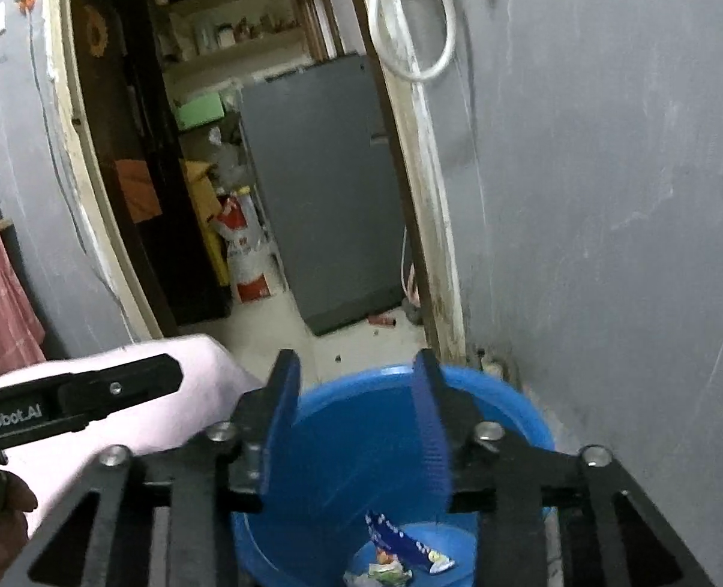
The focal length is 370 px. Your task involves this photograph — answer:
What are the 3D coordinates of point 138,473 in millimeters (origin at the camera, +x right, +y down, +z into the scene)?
(-52, 44, 68)

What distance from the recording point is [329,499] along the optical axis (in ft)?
1.25

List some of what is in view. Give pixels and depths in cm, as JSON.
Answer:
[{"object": "blue wrapper", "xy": [401, 541], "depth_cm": 39.9}]

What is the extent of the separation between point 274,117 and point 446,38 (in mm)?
544

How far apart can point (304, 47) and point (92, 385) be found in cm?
207.6

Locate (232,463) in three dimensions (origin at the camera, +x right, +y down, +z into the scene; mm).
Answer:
(-30, 40, 76)

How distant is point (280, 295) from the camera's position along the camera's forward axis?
164.8 cm

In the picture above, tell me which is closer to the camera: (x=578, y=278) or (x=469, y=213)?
(x=578, y=278)

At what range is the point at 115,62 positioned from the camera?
1.03 meters

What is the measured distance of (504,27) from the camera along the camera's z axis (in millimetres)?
463

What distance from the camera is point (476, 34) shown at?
0.54 m

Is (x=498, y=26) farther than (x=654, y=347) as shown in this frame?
Yes

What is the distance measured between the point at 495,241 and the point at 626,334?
393 mm

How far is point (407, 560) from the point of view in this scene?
1.252 feet

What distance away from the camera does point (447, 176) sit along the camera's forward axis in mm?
754

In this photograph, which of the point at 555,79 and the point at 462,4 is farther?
the point at 462,4

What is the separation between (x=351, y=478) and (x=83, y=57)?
101.2cm

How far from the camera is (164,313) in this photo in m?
0.84
